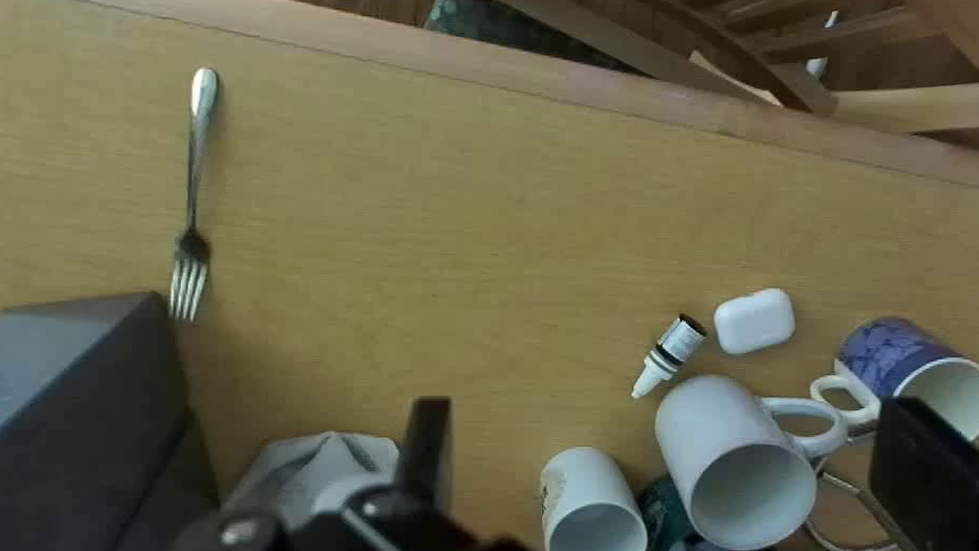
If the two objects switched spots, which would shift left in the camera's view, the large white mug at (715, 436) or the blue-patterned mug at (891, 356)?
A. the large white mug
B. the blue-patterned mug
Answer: B
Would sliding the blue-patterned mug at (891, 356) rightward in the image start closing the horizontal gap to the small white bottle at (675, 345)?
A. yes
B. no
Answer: B
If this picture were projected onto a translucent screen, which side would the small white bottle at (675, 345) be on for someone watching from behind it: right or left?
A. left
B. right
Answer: A
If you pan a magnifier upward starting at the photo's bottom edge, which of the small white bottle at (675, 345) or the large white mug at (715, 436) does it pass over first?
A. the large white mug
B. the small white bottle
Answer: A
